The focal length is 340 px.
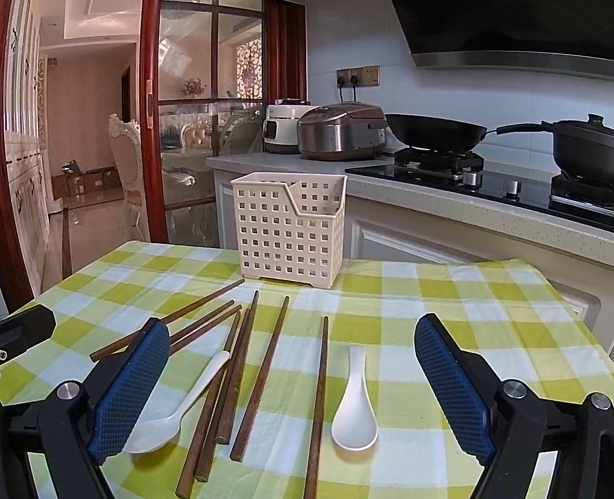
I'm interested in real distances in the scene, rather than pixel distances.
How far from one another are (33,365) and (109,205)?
4512 millimetres

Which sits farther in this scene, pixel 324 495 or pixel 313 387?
pixel 313 387

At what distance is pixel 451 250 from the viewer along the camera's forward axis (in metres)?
0.65

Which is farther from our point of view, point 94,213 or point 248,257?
point 94,213

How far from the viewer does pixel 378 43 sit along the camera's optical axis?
4.070 ft

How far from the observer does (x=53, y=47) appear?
3156mm

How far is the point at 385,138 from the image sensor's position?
4.080 feet

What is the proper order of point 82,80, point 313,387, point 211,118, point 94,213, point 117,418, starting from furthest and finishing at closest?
point 82,80 > point 94,213 > point 211,118 > point 313,387 > point 117,418

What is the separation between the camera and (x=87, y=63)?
4.09 metres

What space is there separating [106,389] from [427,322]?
0.334ft

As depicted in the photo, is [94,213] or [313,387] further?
[94,213]

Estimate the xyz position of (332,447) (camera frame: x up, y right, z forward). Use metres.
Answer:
(-0.152, 0.020, 0.226)

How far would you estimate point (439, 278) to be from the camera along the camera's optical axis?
494 mm

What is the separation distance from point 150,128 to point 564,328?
1533 mm

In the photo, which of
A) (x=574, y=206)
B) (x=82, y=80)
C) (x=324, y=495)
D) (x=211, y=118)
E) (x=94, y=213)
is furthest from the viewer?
(x=82, y=80)

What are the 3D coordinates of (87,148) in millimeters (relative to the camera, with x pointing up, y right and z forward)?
(1687, -3717, 4635)

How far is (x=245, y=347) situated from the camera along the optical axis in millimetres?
341

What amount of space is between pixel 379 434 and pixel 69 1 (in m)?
4.37

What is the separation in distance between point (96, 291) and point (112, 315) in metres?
0.09

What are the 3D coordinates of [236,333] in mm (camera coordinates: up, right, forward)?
(-96, -79, 369)

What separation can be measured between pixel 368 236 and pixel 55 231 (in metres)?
3.68

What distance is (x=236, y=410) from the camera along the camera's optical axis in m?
0.26

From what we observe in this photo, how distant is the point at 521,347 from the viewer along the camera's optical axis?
0.32 m
